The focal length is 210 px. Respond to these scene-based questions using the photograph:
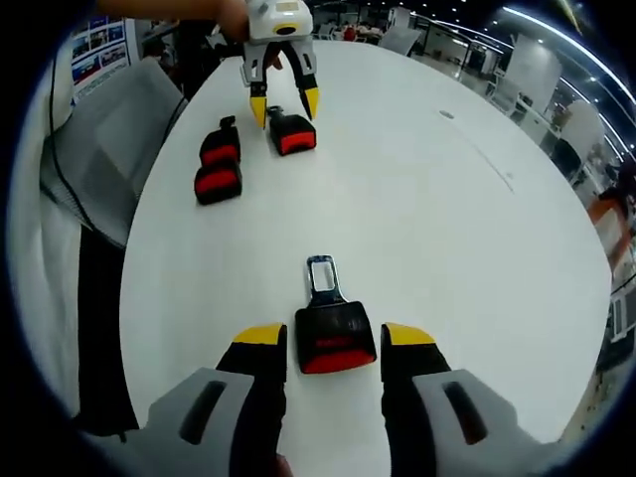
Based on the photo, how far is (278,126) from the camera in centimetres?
23.7

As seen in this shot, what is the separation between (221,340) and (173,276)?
0.07 m

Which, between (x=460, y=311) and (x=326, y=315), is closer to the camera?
(x=326, y=315)

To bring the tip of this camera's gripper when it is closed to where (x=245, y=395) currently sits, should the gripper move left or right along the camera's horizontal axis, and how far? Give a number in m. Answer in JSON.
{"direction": "left", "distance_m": 0.029}

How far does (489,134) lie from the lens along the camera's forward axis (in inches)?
14.97

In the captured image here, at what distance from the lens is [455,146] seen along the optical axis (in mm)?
324

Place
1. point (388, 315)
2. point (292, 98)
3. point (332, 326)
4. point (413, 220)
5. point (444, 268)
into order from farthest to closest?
point (292, 98) → point (413, 220) → point (444, 268) → point (388, 315) → point (332, 326)

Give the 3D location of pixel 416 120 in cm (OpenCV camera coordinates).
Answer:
(19.0, -24.1, 35.4)

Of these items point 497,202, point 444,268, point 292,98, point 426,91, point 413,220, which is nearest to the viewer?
point 444,268

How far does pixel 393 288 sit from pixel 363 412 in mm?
102

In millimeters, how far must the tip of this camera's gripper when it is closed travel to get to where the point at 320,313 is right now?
16

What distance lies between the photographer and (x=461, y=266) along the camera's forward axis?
0.18 meters

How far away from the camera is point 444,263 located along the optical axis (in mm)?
179

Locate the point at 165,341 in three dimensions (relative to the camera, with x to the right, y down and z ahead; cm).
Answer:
(-12.9, 8.4, 12.0)

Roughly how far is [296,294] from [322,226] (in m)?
0.07

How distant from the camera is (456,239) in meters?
0.20

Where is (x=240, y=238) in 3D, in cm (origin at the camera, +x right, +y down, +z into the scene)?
(-7.5, 0.1, 18.0)

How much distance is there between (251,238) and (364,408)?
6.55 inches

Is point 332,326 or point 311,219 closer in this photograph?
point 332,326

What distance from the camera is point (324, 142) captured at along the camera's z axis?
274 millimetres

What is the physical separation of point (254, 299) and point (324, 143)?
222 millimetres

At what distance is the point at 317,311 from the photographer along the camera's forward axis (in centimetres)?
12.8

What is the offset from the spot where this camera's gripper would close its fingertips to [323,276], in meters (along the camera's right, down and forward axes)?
(-0.004, -0.032, 0.035)

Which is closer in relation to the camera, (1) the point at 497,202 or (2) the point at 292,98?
(1) the point at 497,202

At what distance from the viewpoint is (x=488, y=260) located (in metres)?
0.18

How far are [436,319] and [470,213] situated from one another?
15.5cm

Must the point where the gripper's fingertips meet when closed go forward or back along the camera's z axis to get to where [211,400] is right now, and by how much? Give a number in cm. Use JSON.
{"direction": "back", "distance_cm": 8.0}
